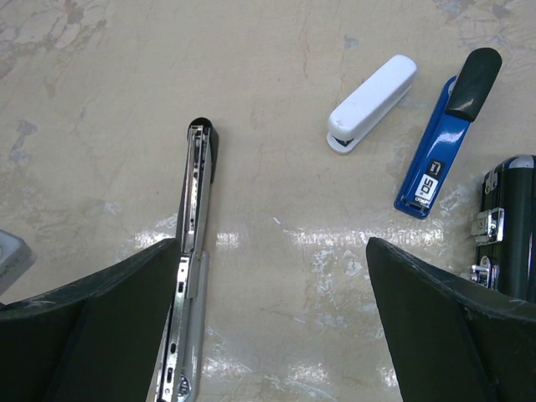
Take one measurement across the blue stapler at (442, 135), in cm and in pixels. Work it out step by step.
Physical size ≈ 15.3 cm
Endpoints: (404, 212), (487, 47)
Apparent size = √((487 - 404)² + (212 - 47)²) = 185 px
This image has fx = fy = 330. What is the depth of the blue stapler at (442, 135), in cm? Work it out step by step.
Distance = focal length · physical size / apparent size = 330 · 15.3 / 185 = 27.3 cm
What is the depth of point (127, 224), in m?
0.37
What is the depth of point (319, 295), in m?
0.32
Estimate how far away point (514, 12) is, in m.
0.34
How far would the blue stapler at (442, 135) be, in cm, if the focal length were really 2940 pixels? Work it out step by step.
Distance = focal length · physical size / apparent size = 2940 · 15.3 / 185 = 243.1 cm
